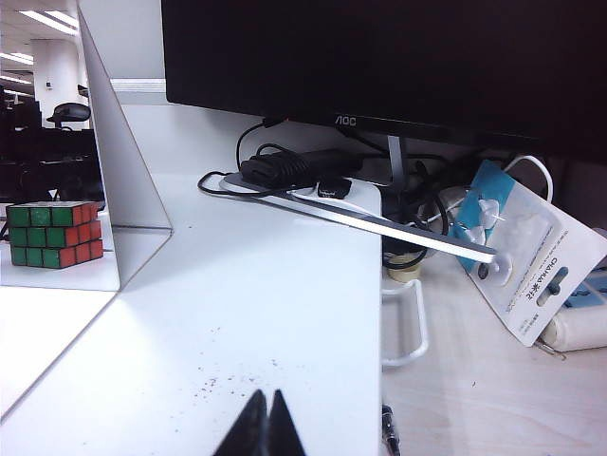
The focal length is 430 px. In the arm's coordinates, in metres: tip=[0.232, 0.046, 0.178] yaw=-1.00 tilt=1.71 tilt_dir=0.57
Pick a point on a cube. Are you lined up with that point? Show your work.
Cube: at (51, 235)
Where the gripper would land, going straight down: below the image
Gap right in the image ~ -0.215 m
Gap up in the image ~ 0.252 m
Image right, in the arm's axes = (cos(yaw), sin(yaw)) = (cos(-1.00), sin(-1.00)) = (0.540, -0.841)
Image up, in the arm's axes = (-sin(yaw), cos(yaw)) = (0.841, 0.540)
Move = gap right * image right + gap up * image up = -0.215 * (0.540, -0.841) + 0.252 * (0.841, 0.540) = (0.096, 0.317) m
Target = tip + move = (0.232, 0.046) + (0.096, 0.317) = (0.328, 0.363) m
Distance to move = sqrt(0.096**2 + 0.317**2) = 0.331 m
Lined up (within 0.02 m)? 0.331 >= 0.02, so no
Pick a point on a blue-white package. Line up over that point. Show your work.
Blue-white package: at (526, 257)
Where the gripper would land, going straight down: below the image
Gap right in the image ~ 0.191 m
Gap up in the image ~ 0.272 m
Image right, in the arm's axes = (cos(yaw), sin(yaw)) = (cos(-1.00), sin(-1.00)) = (0.540, -0.841)
Image up, in the arm's axes = (-sin(yaw), cos(yaw)) = (0.841, 0.540)
Move = gap right * image right + gap up * image up = 0.191 * (0.540, -0.841) + 0.272 * (0.841, 0.540) = (0.332, -0.014) m
Target = tip + move = (0.232, 0.046) + (0.332, -0.014) = (0.564, 0.032) m
Distance to move = sqrt(0.332**2 + (-0.014)**2) = 0.332 m
Lined up before moving (within 0.02 m)? 0.332 >= 0.02, so no
